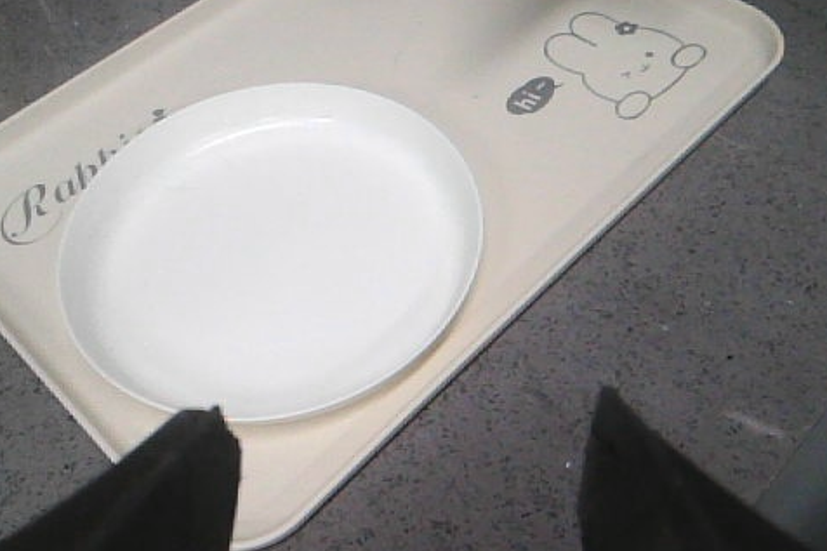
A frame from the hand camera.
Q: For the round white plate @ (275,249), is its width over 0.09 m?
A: yes
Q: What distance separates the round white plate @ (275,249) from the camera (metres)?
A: about 0.384 m
